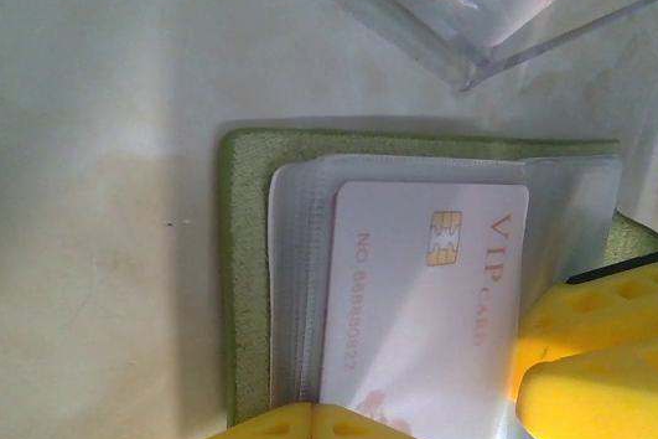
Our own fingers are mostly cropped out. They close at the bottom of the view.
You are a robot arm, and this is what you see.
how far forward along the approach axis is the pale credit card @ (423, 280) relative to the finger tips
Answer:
17 mm.
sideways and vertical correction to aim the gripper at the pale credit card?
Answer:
23 mm to the right, 23 mm up.
